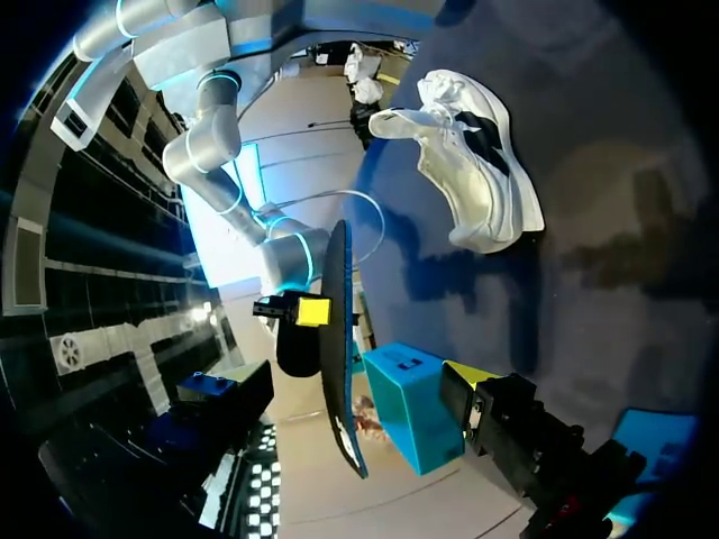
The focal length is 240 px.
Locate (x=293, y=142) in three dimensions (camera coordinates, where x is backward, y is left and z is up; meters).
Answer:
(-2.160, 0.671, 1.399)

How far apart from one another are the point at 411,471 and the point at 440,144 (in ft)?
7.945

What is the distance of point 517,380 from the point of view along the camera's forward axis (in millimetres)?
66

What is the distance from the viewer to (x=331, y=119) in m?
2.234

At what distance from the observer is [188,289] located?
14.988 ft

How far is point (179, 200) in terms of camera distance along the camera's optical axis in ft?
14.221

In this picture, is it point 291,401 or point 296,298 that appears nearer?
point 296,298

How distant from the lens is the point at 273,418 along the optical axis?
2.427 metres

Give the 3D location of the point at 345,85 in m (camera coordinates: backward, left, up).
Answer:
(-2.236, 0.148, 2.321)

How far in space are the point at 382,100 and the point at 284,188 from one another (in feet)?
4.385

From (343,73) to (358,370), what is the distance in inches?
132.24

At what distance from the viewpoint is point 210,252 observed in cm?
159.1

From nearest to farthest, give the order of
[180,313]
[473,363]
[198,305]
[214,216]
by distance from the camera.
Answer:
[473,363], [214,216], [180,313], [198,305]

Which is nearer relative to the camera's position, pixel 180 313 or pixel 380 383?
pixel 380 383

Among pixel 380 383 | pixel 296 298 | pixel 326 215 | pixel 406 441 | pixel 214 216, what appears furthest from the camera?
pixel 326 215

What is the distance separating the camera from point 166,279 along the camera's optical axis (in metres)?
3.808

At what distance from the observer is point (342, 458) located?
6.193ft

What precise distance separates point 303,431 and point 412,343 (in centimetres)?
247.0

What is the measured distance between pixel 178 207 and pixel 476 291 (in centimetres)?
619.6

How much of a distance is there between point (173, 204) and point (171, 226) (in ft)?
1.834

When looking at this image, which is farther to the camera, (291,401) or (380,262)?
(291,401)

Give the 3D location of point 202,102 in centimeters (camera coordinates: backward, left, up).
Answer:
(-36.7, 37.5, 41.7)

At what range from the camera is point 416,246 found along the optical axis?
563 millimetres
